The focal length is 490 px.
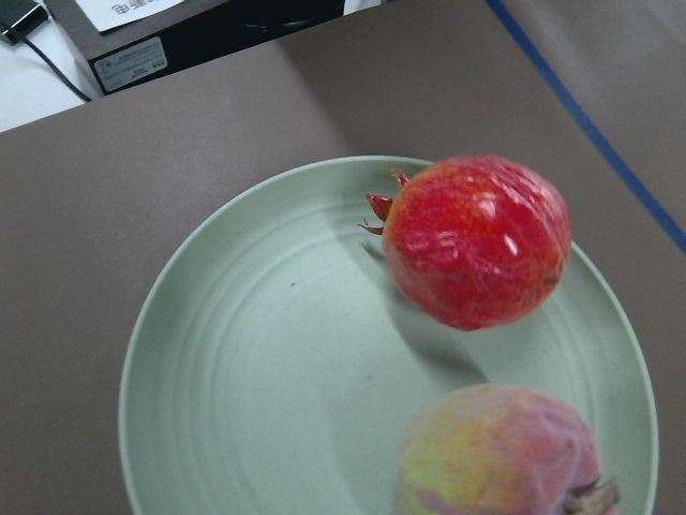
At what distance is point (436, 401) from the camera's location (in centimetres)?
22.9

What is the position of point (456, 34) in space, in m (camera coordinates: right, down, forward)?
(0.076, -0.149, 0.333)

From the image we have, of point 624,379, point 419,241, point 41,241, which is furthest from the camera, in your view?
point 41,241

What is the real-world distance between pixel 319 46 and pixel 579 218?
0.192 m

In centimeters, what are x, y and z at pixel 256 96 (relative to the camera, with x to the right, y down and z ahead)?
(-5.2, -9.6, 29.7)

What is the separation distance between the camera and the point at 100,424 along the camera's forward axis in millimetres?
220

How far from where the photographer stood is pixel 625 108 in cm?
32.3

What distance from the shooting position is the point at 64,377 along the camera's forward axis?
22.6cm

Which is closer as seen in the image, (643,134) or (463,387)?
(463,387)

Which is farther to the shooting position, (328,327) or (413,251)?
(328,327)

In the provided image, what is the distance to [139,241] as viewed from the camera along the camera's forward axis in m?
0.255

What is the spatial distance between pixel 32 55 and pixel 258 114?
244mm

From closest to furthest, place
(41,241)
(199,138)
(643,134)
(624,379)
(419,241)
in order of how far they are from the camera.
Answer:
(419,241) → (624,379) → (41,241) → (199,138) → (643,134)

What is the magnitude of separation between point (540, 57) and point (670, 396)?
224mm

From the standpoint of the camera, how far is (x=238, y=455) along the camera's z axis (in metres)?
0.213

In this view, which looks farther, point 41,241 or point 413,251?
point 41,241

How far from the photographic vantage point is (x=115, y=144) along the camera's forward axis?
27.5 cm

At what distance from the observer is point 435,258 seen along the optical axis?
0.199 m

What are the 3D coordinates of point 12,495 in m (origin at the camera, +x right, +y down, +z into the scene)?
(-0.139, 0.101, 0.207)

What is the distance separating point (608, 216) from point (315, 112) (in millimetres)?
183

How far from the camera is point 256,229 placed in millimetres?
242

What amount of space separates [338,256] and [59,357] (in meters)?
0.140

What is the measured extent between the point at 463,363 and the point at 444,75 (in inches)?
7.30
